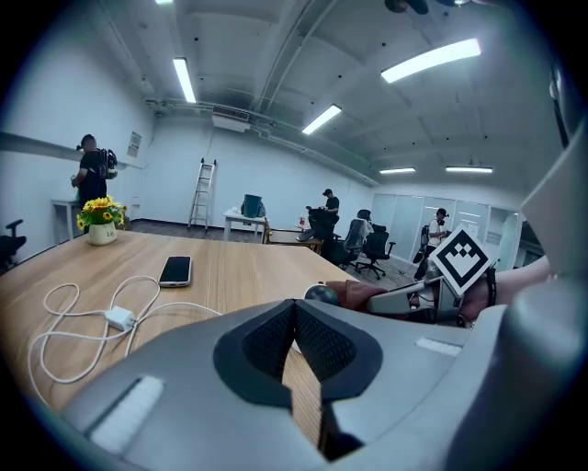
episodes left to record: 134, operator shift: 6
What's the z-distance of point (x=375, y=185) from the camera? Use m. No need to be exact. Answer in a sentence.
The depth is 5.6 meters.
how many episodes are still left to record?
134 episodes
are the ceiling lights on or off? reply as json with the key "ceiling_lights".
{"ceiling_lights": "on"}
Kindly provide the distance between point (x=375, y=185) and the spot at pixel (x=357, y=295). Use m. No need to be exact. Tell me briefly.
About 6.8 meters.
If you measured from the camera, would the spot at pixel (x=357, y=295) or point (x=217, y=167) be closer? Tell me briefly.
The spot at pixel (x=357, y=295), by the look of it.
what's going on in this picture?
a gripper is held over a wooden table with a few things on it, in a big white-walled office where several people are standing or sitting in the background.
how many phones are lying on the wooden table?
there is one phone on the table.
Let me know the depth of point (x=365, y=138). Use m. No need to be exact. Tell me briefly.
3.7 meters.
